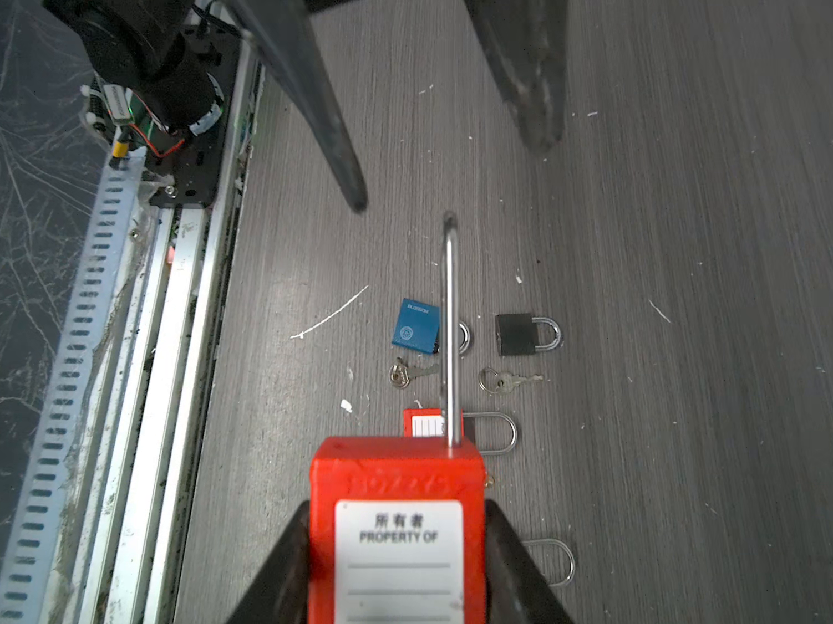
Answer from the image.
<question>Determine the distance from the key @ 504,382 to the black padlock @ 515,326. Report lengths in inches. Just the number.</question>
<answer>1.7</answer>
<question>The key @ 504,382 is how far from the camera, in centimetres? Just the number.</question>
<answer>30.3</answer>
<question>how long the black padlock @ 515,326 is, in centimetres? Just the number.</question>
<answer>5.6</answer>
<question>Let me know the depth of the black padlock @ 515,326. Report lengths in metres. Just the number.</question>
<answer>0.308</answer>
